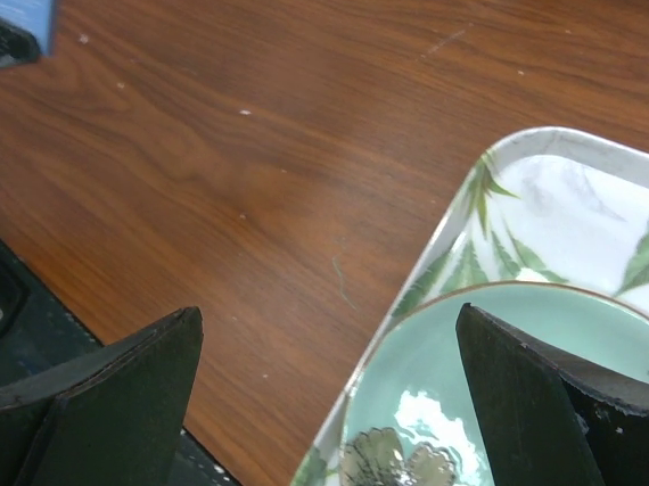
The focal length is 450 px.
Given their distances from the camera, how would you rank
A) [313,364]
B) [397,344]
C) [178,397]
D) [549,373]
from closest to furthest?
[549,373] → [178,397] → [397,344] → [313,364]

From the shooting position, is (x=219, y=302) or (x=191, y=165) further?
(x=191, y=165)

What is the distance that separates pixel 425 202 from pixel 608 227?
107 millimetres

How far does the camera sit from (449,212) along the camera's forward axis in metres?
0.271

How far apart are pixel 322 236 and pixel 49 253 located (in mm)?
277

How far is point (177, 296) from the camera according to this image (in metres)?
0.356

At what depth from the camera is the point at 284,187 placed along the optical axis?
1.118 feet

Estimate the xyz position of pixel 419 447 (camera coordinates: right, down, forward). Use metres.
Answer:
(0.055, 0.119, 0.252)

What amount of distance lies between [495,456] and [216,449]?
0.834ft

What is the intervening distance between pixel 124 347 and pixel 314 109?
0.276 metres

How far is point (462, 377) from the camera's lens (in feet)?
0.826

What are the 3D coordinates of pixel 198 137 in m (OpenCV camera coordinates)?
(-0.106, -0.089, 0.383)

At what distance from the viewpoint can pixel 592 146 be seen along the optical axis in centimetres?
25.3

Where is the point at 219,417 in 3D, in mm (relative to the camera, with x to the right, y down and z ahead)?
(-76, 126, 320)

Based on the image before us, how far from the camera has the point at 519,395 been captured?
9.8 cm

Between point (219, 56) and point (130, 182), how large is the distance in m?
0.136

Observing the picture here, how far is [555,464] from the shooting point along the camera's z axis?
8.2 cm

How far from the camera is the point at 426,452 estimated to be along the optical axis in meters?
0.250

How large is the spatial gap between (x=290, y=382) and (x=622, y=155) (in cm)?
24.5

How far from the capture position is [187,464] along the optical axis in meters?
0.317

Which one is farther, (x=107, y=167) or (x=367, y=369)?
(x=107, y=167)

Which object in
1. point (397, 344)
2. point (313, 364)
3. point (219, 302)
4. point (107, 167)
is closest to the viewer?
point (397, 344)
